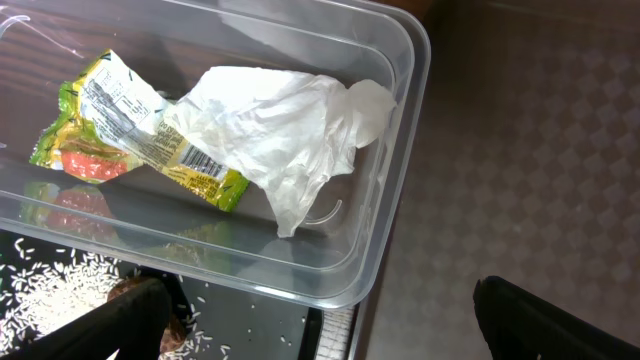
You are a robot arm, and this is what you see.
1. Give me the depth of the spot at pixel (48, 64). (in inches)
9.5 inches
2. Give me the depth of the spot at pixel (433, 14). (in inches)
8.9 inches
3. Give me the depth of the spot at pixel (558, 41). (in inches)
8.7 inches
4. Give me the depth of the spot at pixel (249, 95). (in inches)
8.6 inches
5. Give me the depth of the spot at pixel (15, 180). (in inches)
8.9 inches
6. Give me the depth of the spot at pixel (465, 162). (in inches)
8.9 inches
